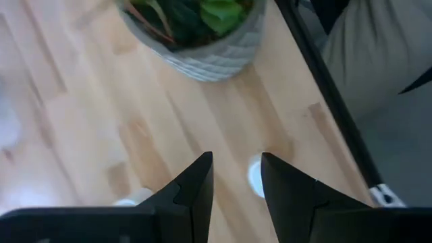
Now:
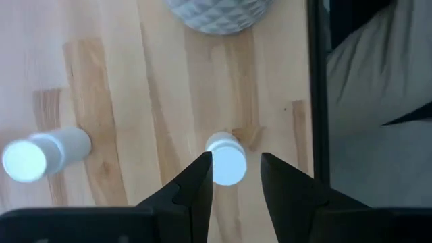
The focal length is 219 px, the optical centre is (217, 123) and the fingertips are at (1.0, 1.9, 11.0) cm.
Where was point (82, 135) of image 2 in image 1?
[147, 192]
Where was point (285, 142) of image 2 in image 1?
[316, 144]
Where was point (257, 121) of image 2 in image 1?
[285, 135]
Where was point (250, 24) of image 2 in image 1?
[248, 61]
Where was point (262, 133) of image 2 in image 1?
[293, 143]
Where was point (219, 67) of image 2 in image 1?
[236, 103]
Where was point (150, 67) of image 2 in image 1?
[183, 122]
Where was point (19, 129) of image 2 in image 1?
[103, 201]
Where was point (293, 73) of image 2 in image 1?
[299, 84]
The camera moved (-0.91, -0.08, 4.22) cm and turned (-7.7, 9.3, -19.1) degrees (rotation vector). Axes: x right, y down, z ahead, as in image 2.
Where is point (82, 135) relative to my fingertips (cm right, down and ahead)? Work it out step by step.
Match in image 1: (147, 192)
Lens distortion: small, but the point shifts too little to triangulate reliably
Depth by eye ~ 23.7 cm
Right of the camera ~ -14.8 cm
Down from the camera ~ 1.3 cm
From the fingertips = (right, down, depth) - fingertips = (-14.8, 1.3, 23.7) - (1.0, 1.9, 11.0) = (-15.8, -0.6, 12.7) cm
If I closed now, would that point be between the fingertips? no
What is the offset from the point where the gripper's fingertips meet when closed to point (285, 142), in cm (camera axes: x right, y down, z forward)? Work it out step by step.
Match in image 1: (316, 144)
Lens distortion: small
Corrected for the turn = (316, 144) rotated by (7.7, -9.3, 19.1) degrees = (269, 138)
Disparity in x = 269 - 285 = -16 px
Pixels from centre = 269 - 217 = 52 px
Depth = (focal length * move right - pixels from centre * move ahead) / disparity = (219 * (-0.91) - 52 * 4.22) / (-16) = (-199.29 - 219.44) / (-16) = -418.73 / (-16) = 26.2 cm
Right of the camera = (x - centre x) * depth / focal length = (285 - 217) * 26.2 / 219 = 8.1 cm
Down from the camera = (y - centre y) * depth / focal length = (142 - 123) * 26.2 / 219 = 2.3 cm
From the fingertips = (right, down, depth) - fingertips = (8.1, 2.3, 26.2) - (1.0, 1.9, 11.0) = (7.1, 0.4, 15.2) cm
If I closed now, would that point be between the fingertips? no
